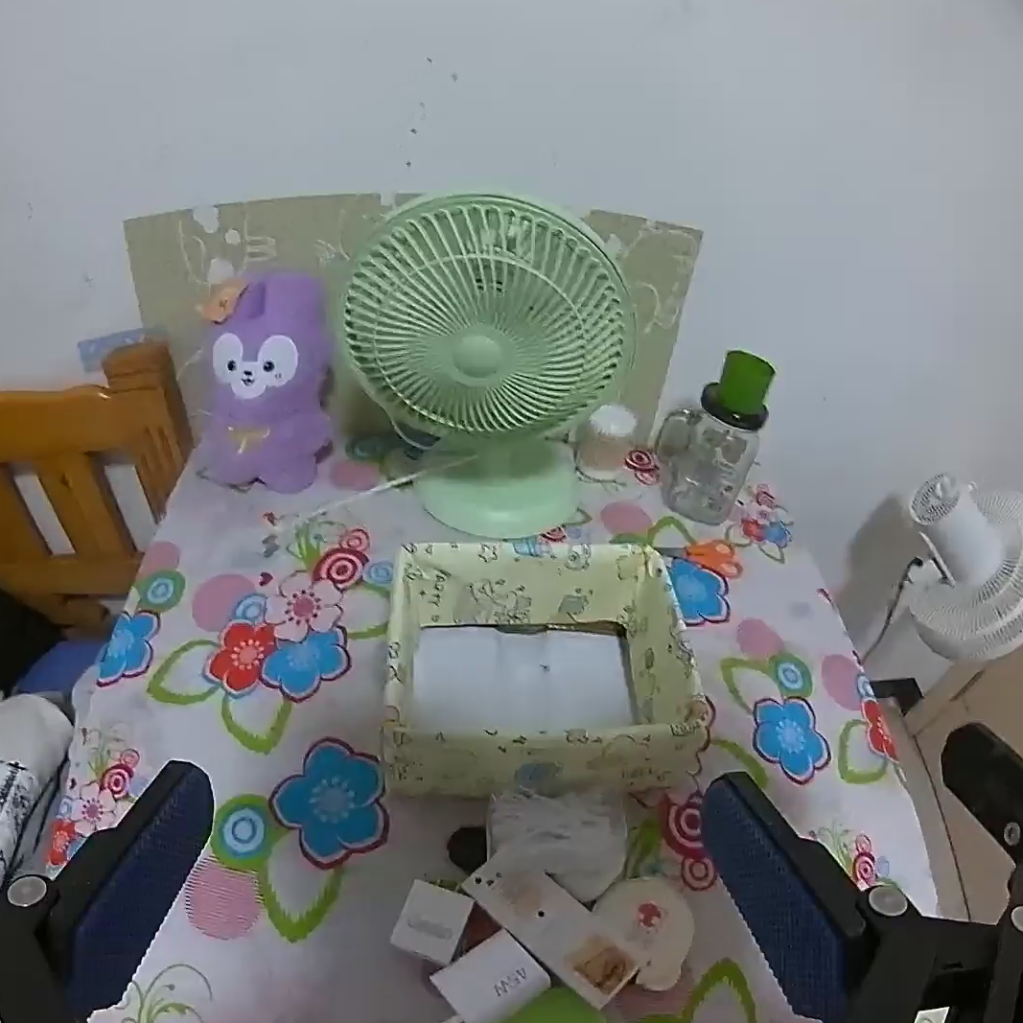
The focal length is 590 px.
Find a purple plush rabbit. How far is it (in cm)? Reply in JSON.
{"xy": [267, 355], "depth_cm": 51.6}
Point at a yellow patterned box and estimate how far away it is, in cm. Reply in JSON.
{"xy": [444, 584], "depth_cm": 44.3}
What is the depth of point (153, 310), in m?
0.530
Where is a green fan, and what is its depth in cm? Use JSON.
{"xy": [486, 312], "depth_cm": 35.7}
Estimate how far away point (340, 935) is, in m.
0.330
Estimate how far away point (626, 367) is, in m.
0.404
